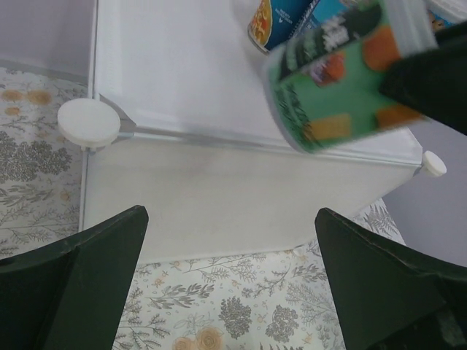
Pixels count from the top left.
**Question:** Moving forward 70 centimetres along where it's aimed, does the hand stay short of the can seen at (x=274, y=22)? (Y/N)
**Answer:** N

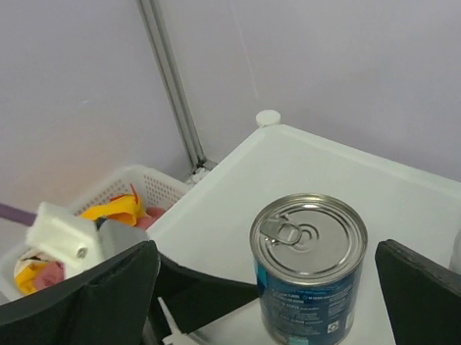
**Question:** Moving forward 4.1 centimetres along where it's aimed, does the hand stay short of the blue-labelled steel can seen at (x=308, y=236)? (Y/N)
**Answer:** Y

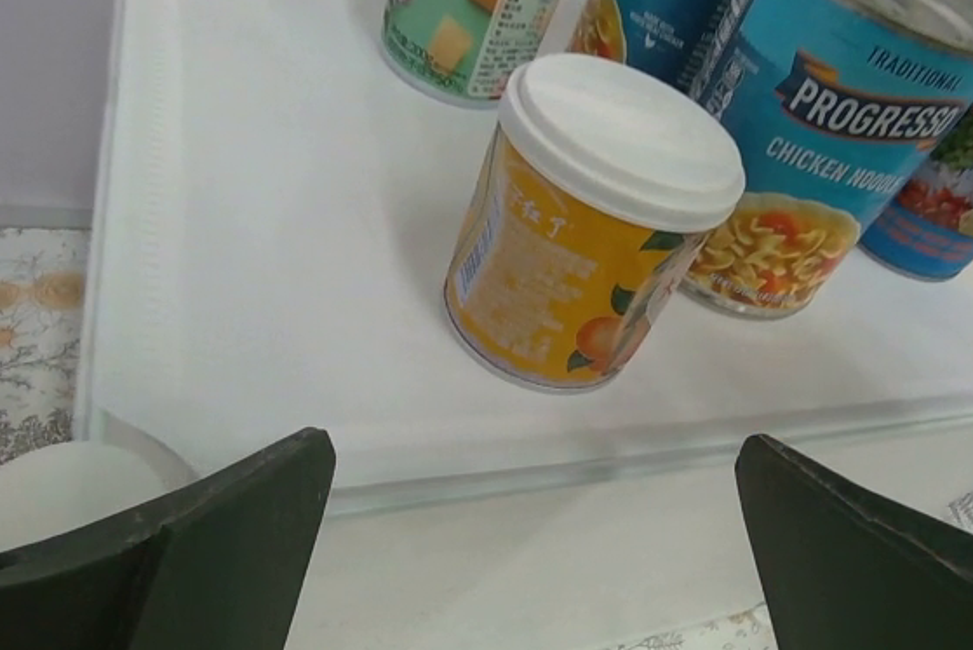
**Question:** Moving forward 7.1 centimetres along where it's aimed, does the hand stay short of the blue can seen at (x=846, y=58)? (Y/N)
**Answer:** Y

